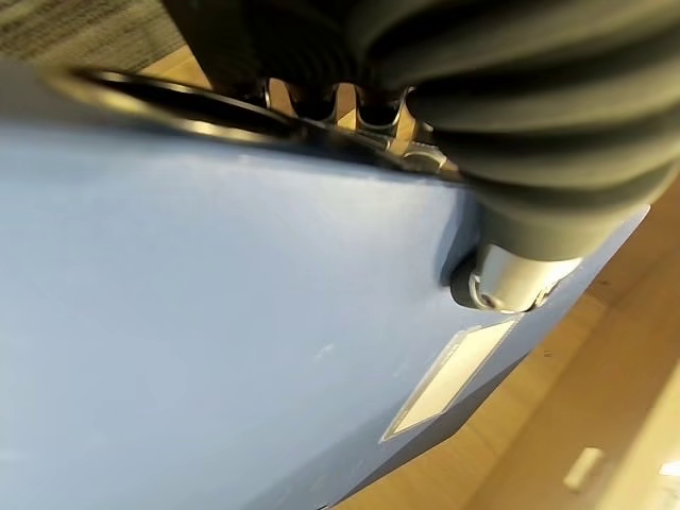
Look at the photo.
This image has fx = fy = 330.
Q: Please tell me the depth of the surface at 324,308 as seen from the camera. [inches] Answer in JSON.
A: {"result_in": 3.0}
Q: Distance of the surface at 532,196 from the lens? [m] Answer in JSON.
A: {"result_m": 0.060}
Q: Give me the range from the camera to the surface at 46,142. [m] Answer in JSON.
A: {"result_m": 0.035}
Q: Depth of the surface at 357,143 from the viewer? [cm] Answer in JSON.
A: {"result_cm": 6.4}
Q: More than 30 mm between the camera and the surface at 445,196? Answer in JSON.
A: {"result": true}
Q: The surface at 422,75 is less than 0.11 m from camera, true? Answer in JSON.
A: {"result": true}
